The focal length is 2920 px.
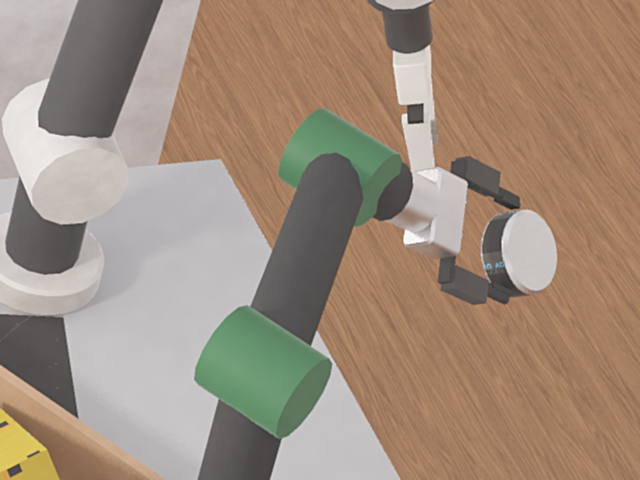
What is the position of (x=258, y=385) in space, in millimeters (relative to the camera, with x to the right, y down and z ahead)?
(-50, 119, 2392)

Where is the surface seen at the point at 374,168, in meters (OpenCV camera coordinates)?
(0.050, -0.065, 2.669)

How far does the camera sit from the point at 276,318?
8.029 ft

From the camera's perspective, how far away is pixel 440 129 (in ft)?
16.159

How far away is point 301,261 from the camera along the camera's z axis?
2.524m

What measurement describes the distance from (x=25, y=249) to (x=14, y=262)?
0.085 feet

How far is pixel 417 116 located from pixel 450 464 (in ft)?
4.423

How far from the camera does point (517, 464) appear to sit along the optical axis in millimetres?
4349

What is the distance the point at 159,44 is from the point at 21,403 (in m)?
0.649

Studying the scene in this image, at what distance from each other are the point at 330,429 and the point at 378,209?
36.0 cm

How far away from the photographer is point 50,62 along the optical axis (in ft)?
10.860

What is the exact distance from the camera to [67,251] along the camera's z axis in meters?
3.021

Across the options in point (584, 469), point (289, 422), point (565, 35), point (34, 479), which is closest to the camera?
point (289, 422)

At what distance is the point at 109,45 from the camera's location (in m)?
2.848

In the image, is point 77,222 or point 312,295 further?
point 77,222

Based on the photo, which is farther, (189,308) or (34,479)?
(189,308)

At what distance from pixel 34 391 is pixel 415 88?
0.529 metres

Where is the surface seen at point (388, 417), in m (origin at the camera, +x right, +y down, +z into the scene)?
(0.102, 0.265, 4.359)

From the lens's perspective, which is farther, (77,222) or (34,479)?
(77,222)

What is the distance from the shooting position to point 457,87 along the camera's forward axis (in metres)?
5.027

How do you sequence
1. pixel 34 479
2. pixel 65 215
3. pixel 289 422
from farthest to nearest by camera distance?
pixel 65 215 → pixel 34 479 → pixel 289 422

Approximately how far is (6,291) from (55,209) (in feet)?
0.406

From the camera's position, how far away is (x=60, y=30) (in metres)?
3.283
